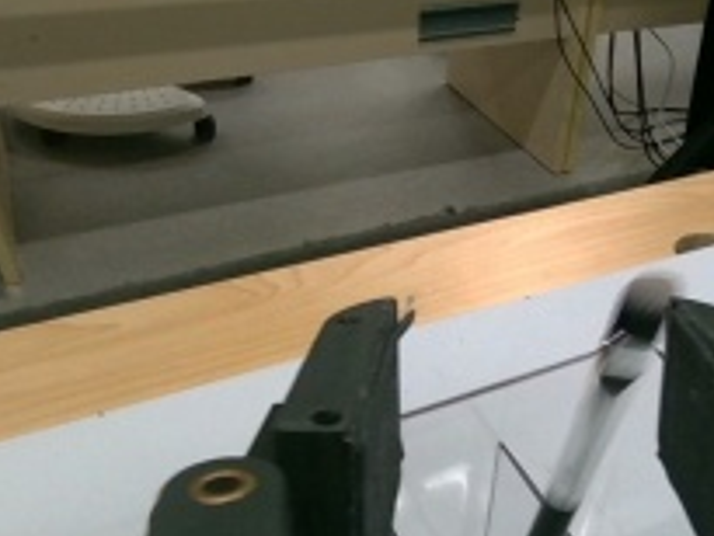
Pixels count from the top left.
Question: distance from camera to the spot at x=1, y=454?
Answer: around 29.9 centimeters

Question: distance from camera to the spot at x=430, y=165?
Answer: around 180.0 centimeters

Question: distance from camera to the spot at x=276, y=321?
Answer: around 39.0 centimeters

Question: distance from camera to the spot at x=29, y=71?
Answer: around 126.2 centimeters

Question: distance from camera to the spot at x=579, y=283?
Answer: around 37.9 centimeters

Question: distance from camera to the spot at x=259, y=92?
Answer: around 212.5 centimeters

